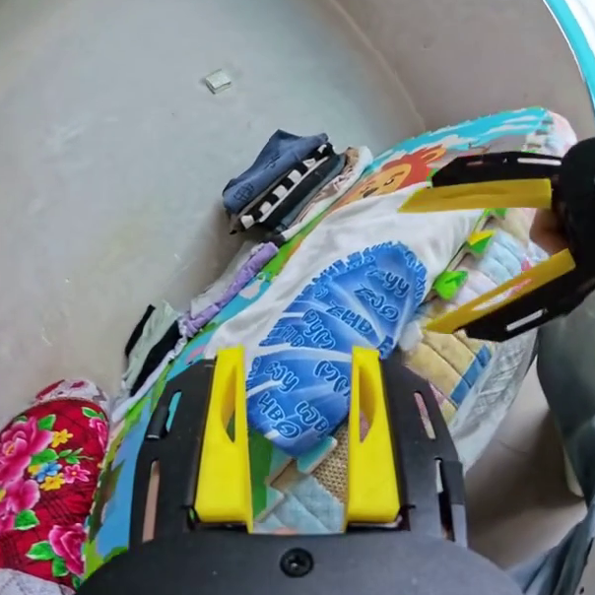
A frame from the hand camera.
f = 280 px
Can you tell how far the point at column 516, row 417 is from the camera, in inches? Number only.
26.3
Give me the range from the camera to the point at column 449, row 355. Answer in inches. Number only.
12.2
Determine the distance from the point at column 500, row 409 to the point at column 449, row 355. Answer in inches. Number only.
8.2
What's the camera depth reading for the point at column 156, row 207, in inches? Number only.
47.2
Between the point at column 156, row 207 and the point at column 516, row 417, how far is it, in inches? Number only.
66.0
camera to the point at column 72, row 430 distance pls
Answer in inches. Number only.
26.9
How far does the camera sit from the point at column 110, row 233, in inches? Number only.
44.1
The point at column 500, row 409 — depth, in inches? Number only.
14.7
